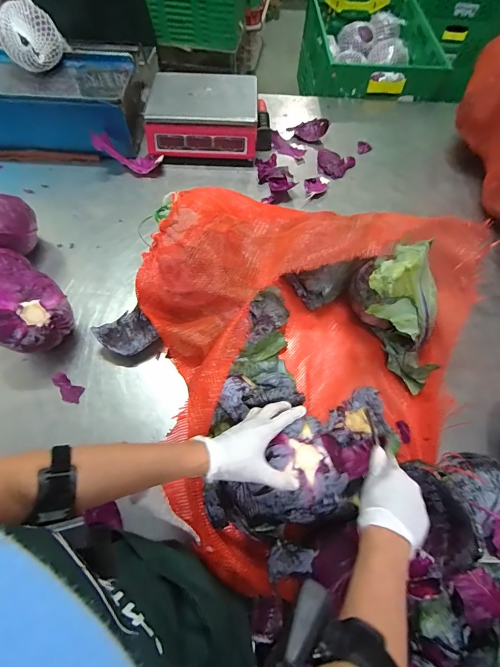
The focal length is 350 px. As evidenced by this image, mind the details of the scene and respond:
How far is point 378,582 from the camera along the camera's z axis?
0.350m

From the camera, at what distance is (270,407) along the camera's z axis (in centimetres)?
53.9

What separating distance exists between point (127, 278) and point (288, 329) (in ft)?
1.256

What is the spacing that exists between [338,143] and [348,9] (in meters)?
0.850

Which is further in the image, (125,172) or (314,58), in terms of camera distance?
(314,58)

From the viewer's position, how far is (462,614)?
64.3 cm

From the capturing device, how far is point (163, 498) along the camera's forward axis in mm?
591

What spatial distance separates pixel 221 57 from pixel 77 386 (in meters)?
2.057

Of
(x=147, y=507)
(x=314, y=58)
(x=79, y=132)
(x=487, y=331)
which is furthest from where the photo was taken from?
(x=314, y=58)

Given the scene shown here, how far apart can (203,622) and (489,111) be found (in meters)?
1.201

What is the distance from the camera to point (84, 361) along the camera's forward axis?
70.2 cm

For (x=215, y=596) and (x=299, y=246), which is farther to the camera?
(x=299, y=246)

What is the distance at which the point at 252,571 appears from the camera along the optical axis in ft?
1.651

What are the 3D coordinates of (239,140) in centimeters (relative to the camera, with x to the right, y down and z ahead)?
(-2.8, -51.5, 94.2)

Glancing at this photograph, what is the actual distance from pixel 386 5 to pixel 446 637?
203.6cm

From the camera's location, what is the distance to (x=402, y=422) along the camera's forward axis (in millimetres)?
650

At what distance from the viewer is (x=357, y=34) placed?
134.4 cm

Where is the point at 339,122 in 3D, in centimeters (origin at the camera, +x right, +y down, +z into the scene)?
(27.6, -64.9, 108.7)

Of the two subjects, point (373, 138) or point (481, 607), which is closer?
point (481, 607)

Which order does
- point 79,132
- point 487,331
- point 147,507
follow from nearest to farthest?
1. point 147,507
2. point 487,331
3. point 79,132

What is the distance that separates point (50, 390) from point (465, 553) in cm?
73.2

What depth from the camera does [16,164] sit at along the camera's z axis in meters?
0.961

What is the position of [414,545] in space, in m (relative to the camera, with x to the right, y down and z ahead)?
(0.191, 0.246, 0.412)
